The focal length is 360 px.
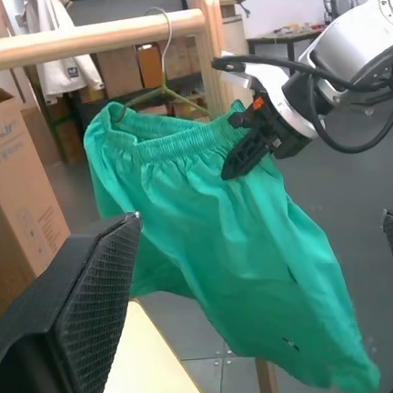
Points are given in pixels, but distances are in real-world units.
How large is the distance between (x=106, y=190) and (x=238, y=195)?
14.5 centimetres

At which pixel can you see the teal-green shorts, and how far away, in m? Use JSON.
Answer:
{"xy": [216, 235], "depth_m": 0.388}

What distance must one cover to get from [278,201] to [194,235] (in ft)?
0.35

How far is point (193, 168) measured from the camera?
0.38 metres

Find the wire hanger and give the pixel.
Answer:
[164, 85]

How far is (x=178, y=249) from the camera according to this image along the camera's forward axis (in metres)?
0.42

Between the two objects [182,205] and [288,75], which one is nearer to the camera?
[288,75]

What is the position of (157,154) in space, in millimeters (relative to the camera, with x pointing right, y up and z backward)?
(-40, 44, -383)

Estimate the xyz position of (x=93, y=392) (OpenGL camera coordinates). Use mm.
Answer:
(-20, -39, -73)

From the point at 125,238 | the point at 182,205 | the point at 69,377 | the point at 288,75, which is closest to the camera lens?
the point at 69,377

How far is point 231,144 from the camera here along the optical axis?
1.194 ft

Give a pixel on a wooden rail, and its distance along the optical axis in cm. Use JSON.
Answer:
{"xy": [61, 45], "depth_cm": 42.9}

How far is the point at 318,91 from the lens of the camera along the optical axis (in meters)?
0.29

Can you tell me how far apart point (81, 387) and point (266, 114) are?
27.2 centimetres

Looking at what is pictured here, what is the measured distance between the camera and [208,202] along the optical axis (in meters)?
0.37

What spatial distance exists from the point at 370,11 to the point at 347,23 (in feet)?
0.07

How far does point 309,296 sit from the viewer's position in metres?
0.35

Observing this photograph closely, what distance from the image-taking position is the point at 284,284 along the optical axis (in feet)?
1.22

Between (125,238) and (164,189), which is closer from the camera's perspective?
(125,238)

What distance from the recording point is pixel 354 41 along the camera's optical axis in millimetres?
254
